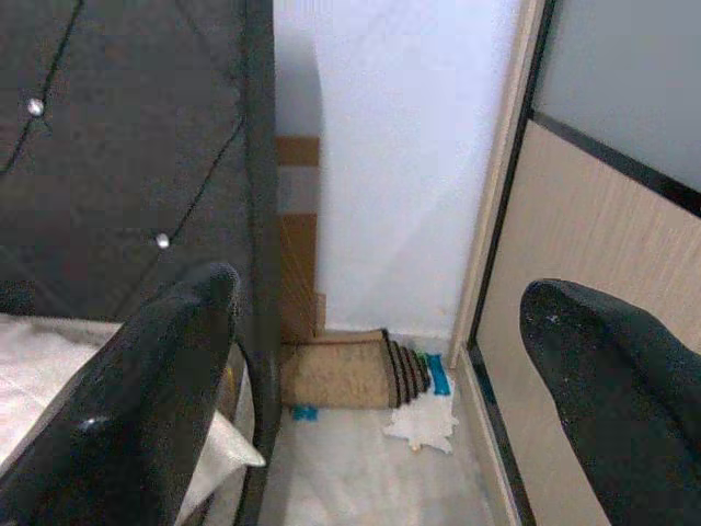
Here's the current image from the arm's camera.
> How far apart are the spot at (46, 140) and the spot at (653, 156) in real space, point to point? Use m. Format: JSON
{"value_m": 0.763}
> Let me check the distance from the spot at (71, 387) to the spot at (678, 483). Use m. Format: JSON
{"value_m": 0.083}
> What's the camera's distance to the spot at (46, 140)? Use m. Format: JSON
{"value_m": 0.588}
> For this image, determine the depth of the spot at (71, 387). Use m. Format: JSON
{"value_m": 0.061}
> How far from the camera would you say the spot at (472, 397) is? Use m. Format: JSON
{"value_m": 1.055}
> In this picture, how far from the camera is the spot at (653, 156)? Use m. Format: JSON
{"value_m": 0.530}
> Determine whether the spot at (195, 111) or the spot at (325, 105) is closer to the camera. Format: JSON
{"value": "spot at (195, 111)"}
